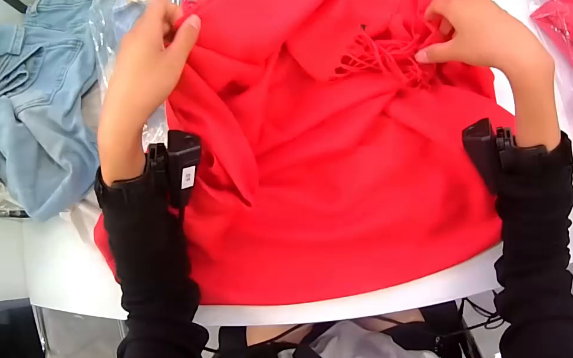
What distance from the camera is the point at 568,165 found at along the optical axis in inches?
9.43

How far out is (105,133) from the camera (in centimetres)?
24.5

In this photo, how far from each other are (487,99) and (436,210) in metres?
0.13

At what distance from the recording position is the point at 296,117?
35.5cm

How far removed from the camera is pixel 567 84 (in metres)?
0.32

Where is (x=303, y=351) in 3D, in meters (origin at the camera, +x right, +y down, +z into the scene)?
(0.022, 0.239, 0.458)

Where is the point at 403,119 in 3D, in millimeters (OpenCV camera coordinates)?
(116, -57, 343)

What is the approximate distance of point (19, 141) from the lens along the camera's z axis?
1.074 ft

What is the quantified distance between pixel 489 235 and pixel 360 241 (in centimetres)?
14.2

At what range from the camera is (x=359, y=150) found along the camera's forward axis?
0.35m

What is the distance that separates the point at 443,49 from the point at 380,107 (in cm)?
8.9

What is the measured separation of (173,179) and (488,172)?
11.15 inches

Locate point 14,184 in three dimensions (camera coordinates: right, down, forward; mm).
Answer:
(-312, 20, 335)

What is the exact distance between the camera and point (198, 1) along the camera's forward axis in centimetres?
28.8

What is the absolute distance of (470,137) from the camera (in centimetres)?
29.2

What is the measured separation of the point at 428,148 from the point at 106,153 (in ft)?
0.95

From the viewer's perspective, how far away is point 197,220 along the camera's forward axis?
14.62 inches
